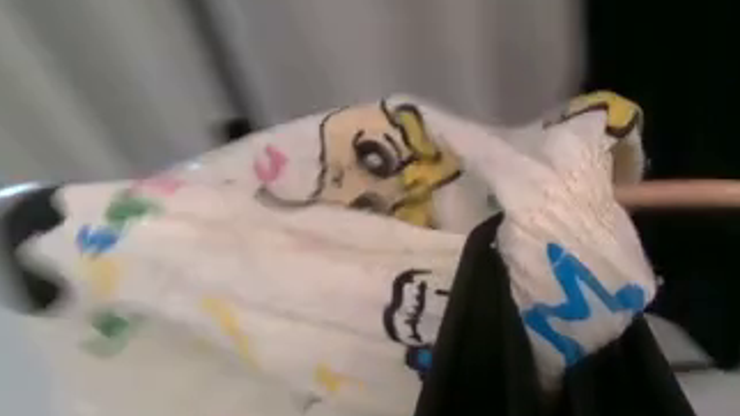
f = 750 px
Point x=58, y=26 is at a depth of 1.35 metres.
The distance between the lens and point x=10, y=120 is 1.54 metres.
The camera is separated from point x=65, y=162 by 1.64 metres.
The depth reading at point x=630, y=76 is 0.68 metres.
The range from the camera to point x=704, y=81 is 0.60 metres.
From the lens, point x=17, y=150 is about 1.61 metres away.
